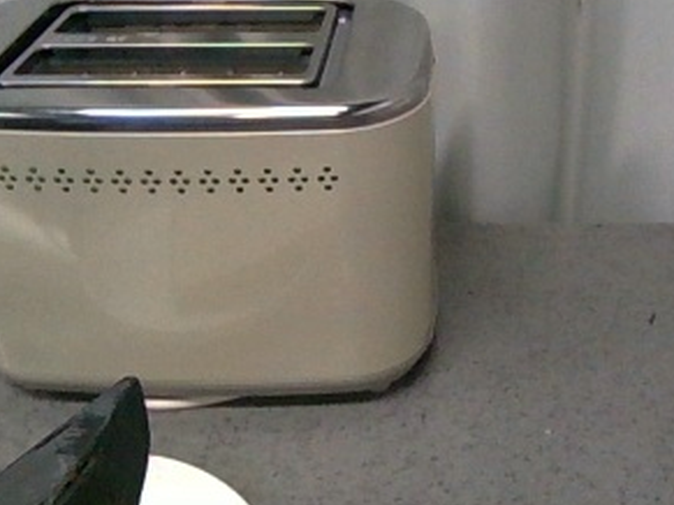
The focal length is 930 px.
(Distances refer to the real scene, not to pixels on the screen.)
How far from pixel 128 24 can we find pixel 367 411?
24.3 centimetres

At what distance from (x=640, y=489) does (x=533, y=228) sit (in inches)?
9.65

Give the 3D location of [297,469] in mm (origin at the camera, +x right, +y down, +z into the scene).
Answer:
(-19, 107, 471)

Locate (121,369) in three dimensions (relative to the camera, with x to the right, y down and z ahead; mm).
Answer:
(-110, 60, 495)

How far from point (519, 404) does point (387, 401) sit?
71 mm

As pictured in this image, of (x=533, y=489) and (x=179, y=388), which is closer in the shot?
(x=533, y=489)

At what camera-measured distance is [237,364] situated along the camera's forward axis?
0.485 metres

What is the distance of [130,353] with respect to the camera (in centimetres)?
48.7

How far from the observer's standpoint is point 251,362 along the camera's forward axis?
0.484 m

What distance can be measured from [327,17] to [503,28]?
141 millimetres

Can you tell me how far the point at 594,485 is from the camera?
17.51 inches

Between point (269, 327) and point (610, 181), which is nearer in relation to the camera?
point (269, 327)

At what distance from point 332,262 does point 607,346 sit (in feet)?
0.615

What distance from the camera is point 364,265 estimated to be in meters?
0.449

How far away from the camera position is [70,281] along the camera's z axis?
464 millimetres

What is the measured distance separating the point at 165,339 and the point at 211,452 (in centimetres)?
6.3

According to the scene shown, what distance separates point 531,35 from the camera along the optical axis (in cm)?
58.5

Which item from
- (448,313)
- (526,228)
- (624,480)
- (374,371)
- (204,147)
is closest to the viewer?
(204,147)

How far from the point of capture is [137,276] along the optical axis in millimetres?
457

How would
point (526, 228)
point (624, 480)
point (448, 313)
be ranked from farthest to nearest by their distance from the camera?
point (526, 228) → point (448, 313) → point (624, 480)

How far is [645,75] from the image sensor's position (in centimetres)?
58.9

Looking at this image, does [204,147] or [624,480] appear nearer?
[204,147]

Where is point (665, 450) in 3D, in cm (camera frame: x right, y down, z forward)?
(16.7, 10.1, 45.9)
